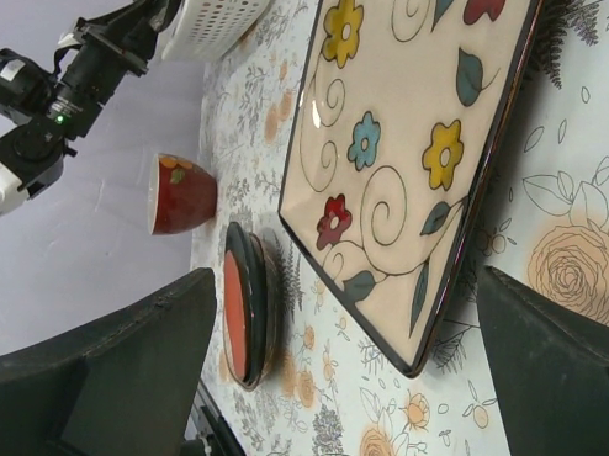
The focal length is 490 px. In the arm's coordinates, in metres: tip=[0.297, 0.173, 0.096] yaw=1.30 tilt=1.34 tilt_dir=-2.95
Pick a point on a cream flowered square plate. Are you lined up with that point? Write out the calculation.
Cream flowered square plate: at (430, 3)
Going straight down, the gripper lands at: (537, 286)
Error right in the picture ≈ -0.041 m
Error up in the picture ≈ 0.142 m
Picture right, in the arm's axes = (cos(yaw), sin(yaw)) = (cos(1.30), sin(1.30)) = (0.267, 0.964)
Picture up, in the arm's axes = (-sin(yaw), cos(yaw)) = (-0.964, 0.267)
Move = error right × picture right + error up × picture up = -0.041 × (0.267, 0.964) + 0.142 × (-0.964, 0.267) = (-0.148, -0.002) m
Target = tip + move = (0.297, 0.173) + (-0.148, -0.002) = (0.149, 0.171) m
Distance to move = √((-0.148)² + (-0.002)²) = 0.148 m
Lined up (within 0.02 m)? 0.148 ≥ 0.02, so no
